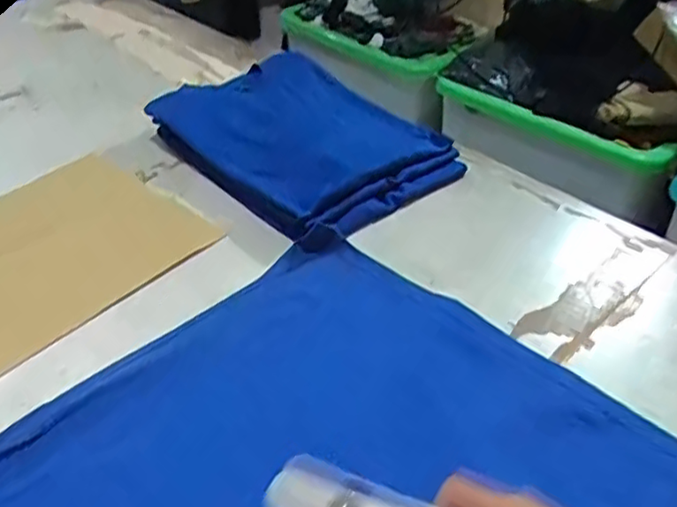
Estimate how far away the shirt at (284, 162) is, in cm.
89.8
